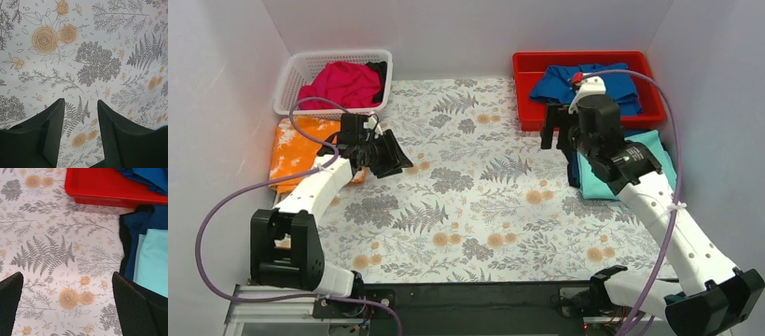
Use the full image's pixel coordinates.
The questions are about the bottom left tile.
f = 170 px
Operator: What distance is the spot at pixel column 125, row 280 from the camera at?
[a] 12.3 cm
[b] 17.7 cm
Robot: a
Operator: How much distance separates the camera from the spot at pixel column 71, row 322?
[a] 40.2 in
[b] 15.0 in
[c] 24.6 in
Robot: b
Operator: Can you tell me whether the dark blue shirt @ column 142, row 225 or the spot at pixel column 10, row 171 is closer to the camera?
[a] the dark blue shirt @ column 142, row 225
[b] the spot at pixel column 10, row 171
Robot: a
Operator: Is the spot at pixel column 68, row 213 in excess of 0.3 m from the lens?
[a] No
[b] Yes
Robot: b
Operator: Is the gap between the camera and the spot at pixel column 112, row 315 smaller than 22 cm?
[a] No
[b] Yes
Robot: a
